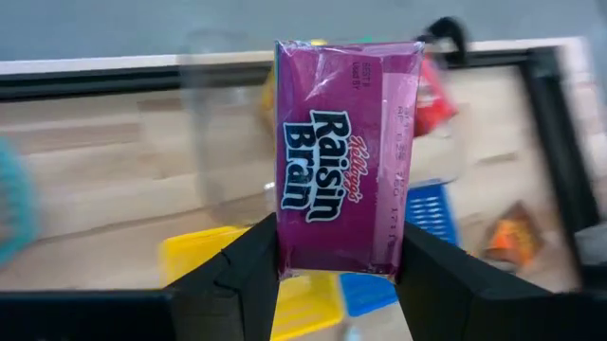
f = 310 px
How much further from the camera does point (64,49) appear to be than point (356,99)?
Roughly 22.2 centimeters.
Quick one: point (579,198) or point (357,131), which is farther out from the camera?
Point (579,198).
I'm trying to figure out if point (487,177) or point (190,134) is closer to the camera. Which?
Point (190,134).
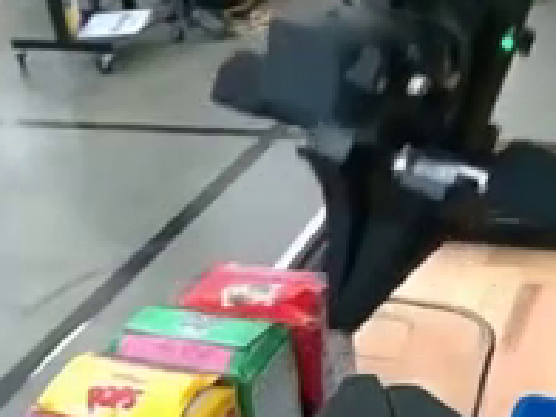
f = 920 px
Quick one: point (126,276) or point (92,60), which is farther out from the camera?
Point (92,60).
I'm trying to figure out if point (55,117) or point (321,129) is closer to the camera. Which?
Point (321,129).
